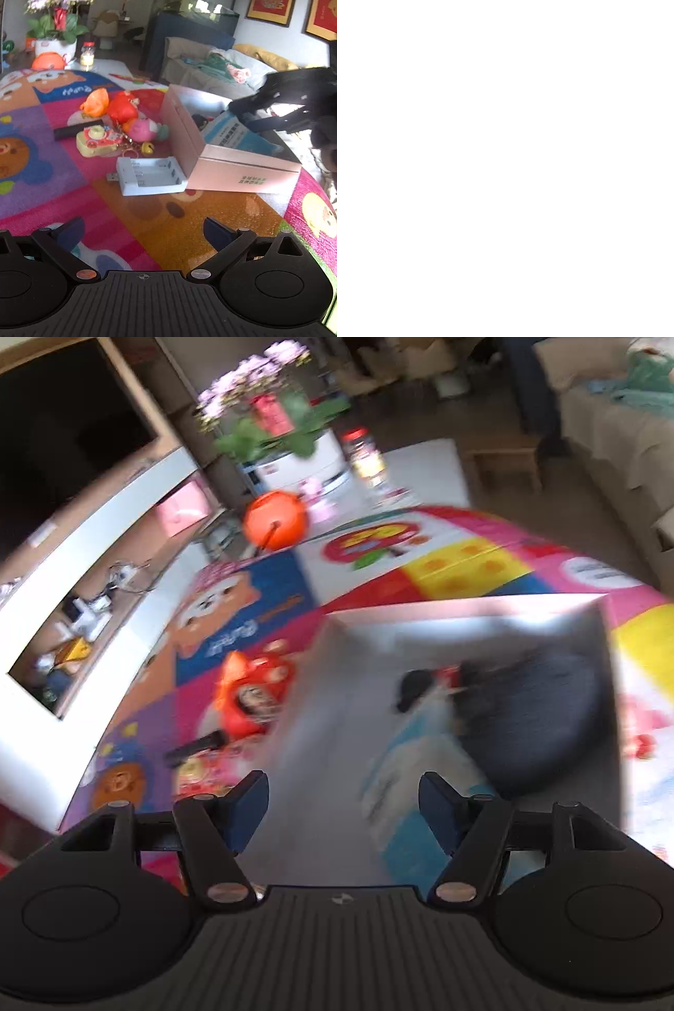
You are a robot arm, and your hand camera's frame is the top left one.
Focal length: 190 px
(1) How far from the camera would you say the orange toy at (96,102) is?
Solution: about 303 mm
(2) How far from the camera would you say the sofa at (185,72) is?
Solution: about 1349 mm
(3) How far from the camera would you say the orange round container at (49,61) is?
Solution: about 643 mm
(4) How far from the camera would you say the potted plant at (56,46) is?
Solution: about 807 mm
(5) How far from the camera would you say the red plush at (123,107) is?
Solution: about 273 mm
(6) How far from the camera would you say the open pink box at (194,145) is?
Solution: about 212 mm
